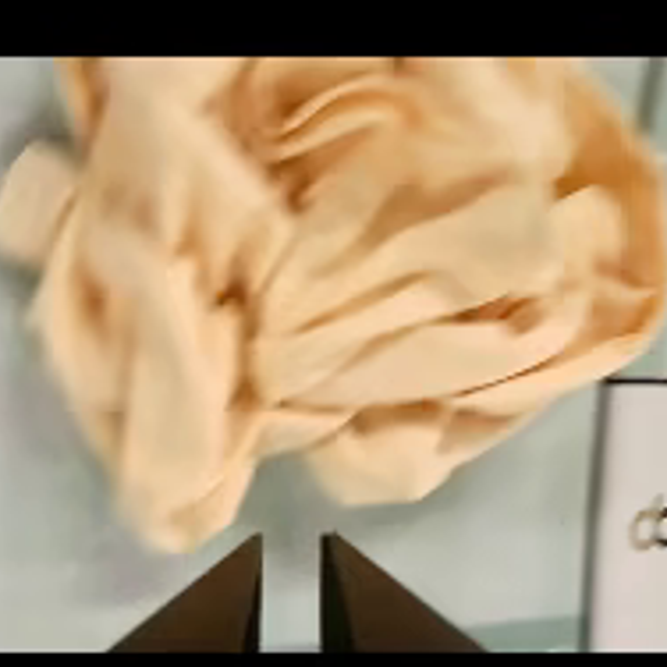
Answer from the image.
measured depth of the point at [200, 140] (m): 0.262
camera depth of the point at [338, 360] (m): 0.280
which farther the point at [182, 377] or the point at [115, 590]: point at [115, 590]
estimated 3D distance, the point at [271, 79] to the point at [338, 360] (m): 0.097
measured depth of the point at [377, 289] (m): 0.281
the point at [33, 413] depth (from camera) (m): 0.314
